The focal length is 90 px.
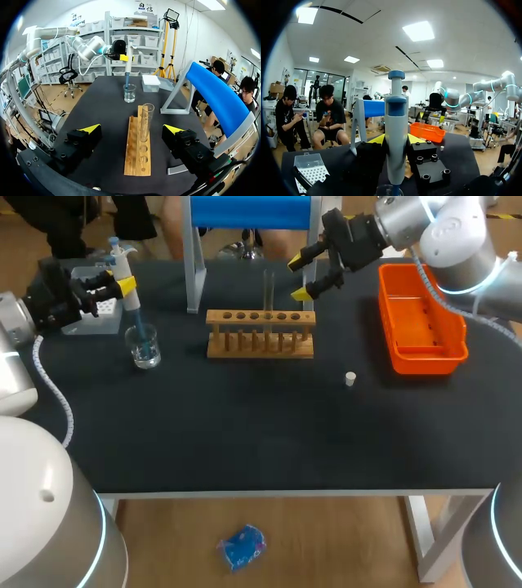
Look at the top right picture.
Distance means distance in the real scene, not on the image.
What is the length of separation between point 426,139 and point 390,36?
2.33 metres

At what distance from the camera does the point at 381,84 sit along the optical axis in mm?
6051

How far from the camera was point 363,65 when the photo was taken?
12.839 feet

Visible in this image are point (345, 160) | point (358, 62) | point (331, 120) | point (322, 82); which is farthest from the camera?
point (322, 82)

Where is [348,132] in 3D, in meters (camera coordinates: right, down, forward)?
(-1.334, 0.874, 2.103)

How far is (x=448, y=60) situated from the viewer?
240.3 cm

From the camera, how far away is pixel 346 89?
16.854 feet

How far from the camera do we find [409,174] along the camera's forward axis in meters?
0.24

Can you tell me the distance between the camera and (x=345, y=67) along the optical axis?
161.92 inches

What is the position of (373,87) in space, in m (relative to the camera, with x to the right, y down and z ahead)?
(-1.471, -0.989, 5.526)

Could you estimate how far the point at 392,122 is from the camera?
8.7cm

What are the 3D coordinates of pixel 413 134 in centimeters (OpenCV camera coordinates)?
(14.3, 25.9, 66.2)

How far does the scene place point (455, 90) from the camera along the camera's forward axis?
0.49 meters

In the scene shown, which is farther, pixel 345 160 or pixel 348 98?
pixel 348 98

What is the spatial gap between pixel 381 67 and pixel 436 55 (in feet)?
8.79

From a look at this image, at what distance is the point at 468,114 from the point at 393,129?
5031 millimetres

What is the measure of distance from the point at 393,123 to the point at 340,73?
6239mm

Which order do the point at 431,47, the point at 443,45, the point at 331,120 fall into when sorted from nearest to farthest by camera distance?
the point at 331,120, the point at 443,45, the point at 431,47

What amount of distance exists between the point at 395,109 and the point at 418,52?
2.94 metres

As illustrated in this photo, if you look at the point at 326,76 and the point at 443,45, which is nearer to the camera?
the point at 443,45

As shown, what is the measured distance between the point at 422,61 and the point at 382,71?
8.070ft

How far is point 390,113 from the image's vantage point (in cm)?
8.7
